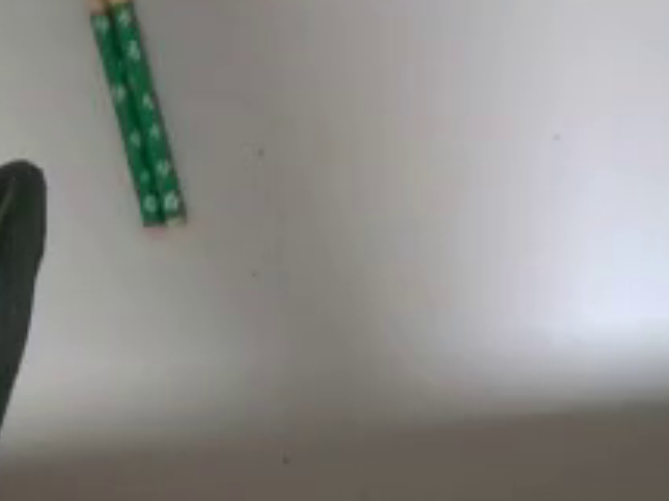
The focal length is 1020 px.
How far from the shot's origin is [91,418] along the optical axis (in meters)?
0.353

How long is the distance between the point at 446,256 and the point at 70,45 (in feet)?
0.435

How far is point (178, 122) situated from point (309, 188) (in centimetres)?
4.5

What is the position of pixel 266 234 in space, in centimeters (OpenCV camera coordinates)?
(-2.1, -0.5, 32.3)

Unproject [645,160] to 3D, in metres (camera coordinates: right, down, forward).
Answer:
(0.093, -0.027, 0.302)

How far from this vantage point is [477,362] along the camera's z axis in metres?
0.334

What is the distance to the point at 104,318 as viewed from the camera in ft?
1.114

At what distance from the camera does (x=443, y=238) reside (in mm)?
318

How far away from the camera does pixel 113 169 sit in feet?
1.049

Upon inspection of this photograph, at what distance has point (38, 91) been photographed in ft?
1.031

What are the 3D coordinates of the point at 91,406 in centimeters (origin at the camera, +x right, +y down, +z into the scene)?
(-8.3, 5.3, 35.2)

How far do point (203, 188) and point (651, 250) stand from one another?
5.53 inches

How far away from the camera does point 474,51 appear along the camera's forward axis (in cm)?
29.7

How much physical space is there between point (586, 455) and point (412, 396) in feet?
0.203

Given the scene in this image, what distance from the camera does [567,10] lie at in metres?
0.290

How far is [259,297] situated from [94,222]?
58 millimetres

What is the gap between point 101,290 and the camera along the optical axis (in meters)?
0.335

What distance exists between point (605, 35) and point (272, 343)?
5.66 inches
